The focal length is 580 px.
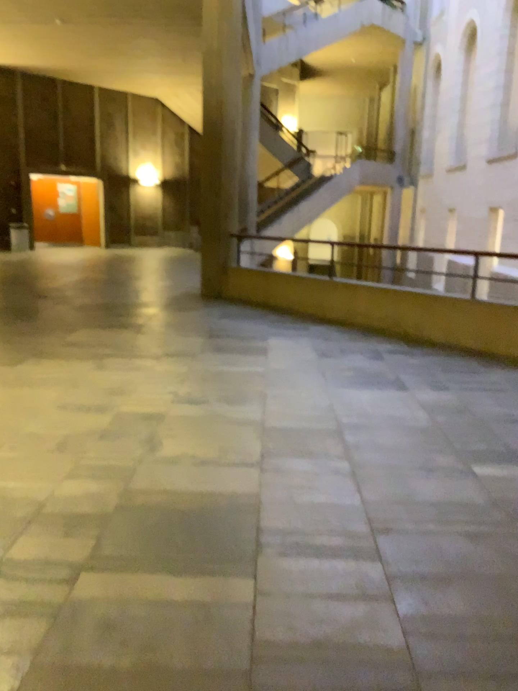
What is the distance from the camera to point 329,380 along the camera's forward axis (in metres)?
4.35

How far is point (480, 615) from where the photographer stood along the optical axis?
5.99 ft

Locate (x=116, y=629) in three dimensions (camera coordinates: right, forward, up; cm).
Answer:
(-42, 171, -86)

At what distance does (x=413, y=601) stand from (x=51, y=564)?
123 cm

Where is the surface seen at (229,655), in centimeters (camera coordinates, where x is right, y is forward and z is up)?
(-8, 162, -89)

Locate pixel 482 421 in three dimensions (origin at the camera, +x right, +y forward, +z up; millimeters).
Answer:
(1407, 3625, -520)

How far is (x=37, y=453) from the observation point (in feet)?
9.61

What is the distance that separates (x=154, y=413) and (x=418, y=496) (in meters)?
1.66

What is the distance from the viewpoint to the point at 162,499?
2.48 meters

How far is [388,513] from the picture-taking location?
7.99ft

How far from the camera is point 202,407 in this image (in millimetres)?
3645

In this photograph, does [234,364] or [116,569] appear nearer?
[116,569]

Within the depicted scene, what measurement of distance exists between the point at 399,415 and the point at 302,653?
2181 millimetres

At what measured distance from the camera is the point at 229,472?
2764 mm

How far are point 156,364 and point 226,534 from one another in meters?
2.51

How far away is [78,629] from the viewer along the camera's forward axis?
1704 mm

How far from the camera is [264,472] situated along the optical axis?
109 inches

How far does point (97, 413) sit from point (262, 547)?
1706 mm

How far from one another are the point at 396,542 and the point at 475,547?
30 centimetres
